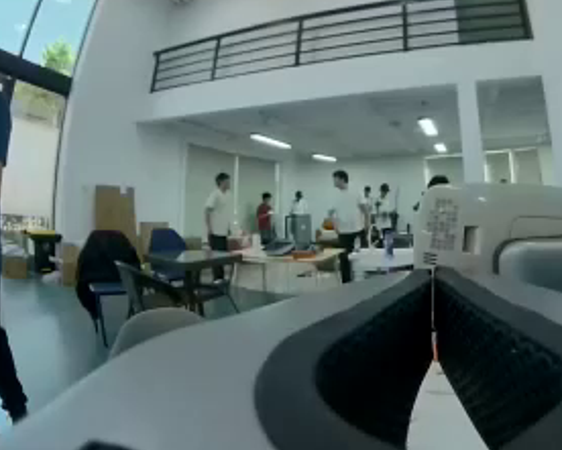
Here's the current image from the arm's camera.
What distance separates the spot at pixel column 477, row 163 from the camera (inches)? Close to 112.6in.
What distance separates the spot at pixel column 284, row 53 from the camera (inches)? Close to 146.5in.
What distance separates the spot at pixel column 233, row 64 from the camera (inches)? Close to 163.5in.
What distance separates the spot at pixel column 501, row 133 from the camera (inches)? Close to 148.2in.
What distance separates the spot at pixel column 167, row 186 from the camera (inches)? Close to 222.7in.
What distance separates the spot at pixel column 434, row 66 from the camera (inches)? Close to 107.7in.
